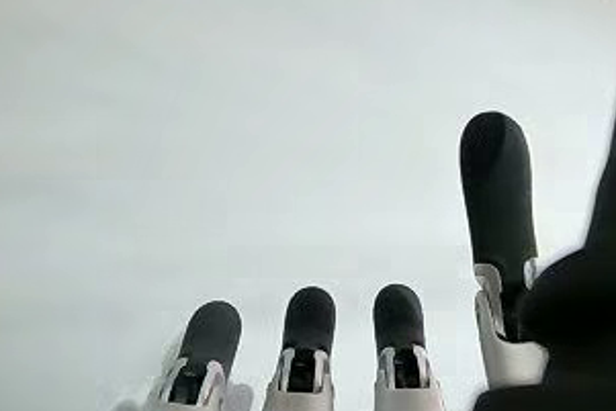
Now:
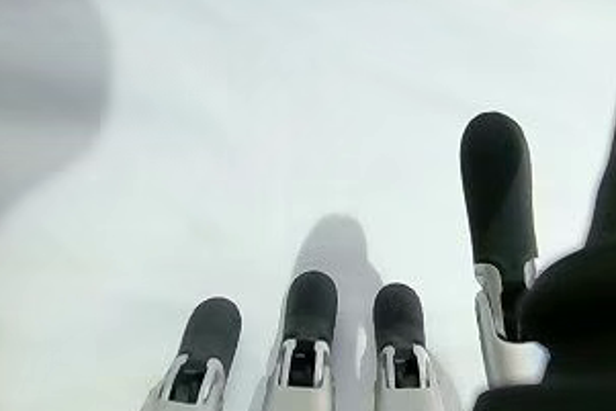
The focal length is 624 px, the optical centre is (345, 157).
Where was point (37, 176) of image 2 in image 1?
out of view
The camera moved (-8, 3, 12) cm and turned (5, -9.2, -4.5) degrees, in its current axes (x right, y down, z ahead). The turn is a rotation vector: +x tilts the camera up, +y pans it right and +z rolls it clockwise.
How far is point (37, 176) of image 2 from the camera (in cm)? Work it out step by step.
In image 1: out of view, so can't triangulate
Estimated depth ~ 16.4 cm
